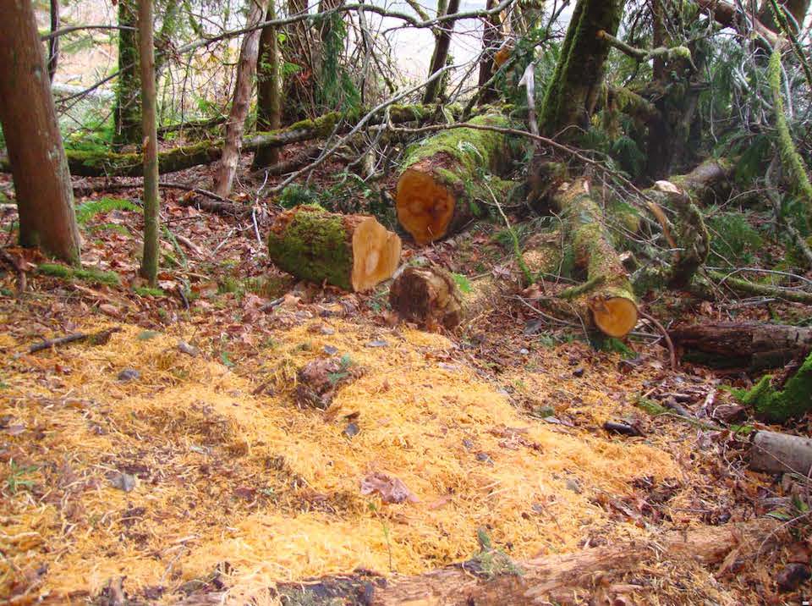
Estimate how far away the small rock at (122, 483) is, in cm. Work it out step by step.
Edge pixels: (111, 482), (136, 482)
Physical span ≈ 10.3 cm
Span in the image = 136 - 111 = 25 px
Focal length ≈ 570 px
Distance = focal length × physical span / span in the image = 570 × 10.3 / 25 = 234.8 cm
